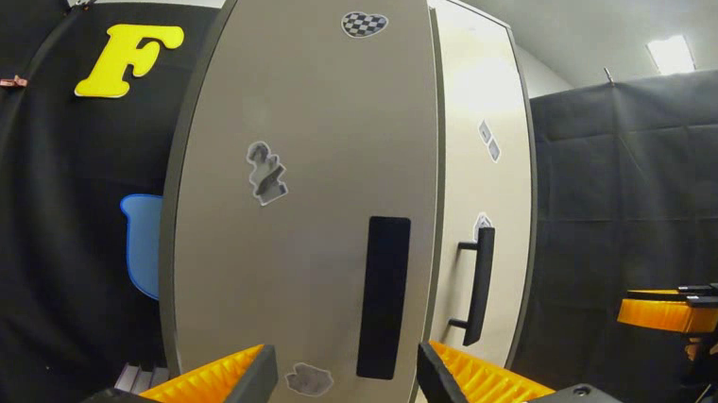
Less than 500 millimeters between the lens and the point at (213, 270)? Return a boolean.
true
In the actual world, the point at (148, 325) is how far from the point at (196, 103)?
about 689 millimeters
Between the point at (576, 350) and the point at (181, 358), what's closest to the camera?
the point at (181, 358)
Which sits in front relative to the camera, the point at (148, 325) or the point at (196, 103)?
the point at (196, 103)
What's the straight distance from the point at (181, 358) over to the point at (183, 222)?
about 186 millimeters
Is the distance from the camera to the point at (183, 222) smaller than the distance from the camera to the point at (129, 229)? Return a boolean.
true
The point at (576, 350) to the point at (129, 229), how far?
about 1457 millimeters
